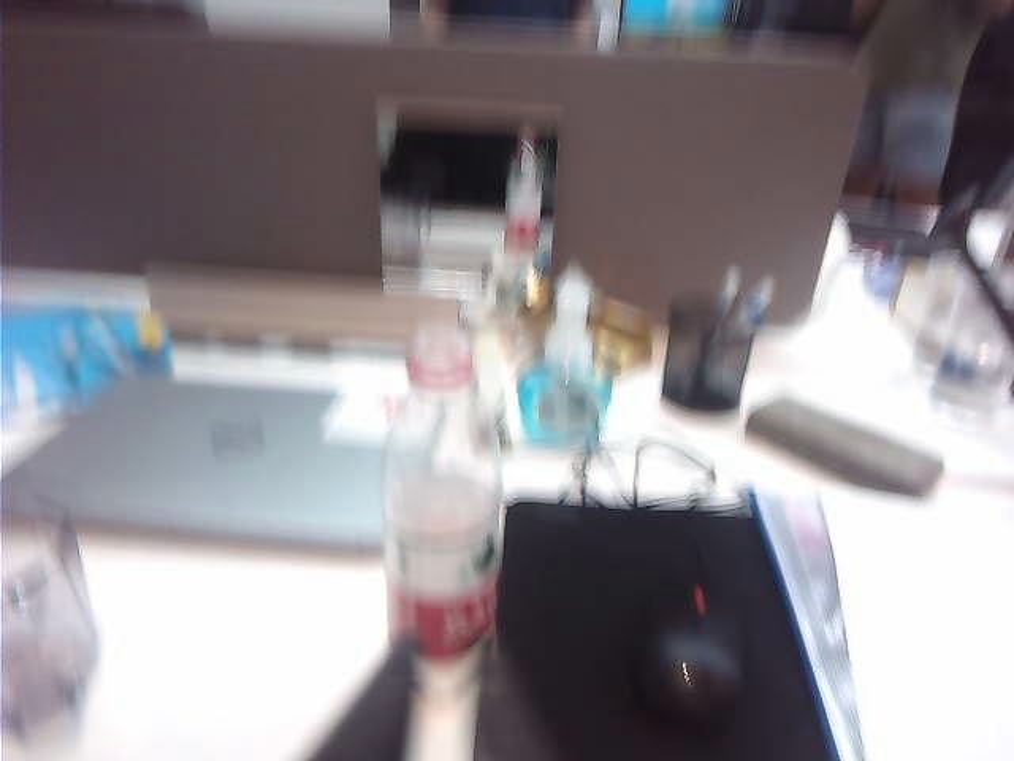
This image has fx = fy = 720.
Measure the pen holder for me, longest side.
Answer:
114 millimeters
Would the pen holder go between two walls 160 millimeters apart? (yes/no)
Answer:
yes
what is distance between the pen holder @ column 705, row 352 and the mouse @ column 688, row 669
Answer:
359 millimeters
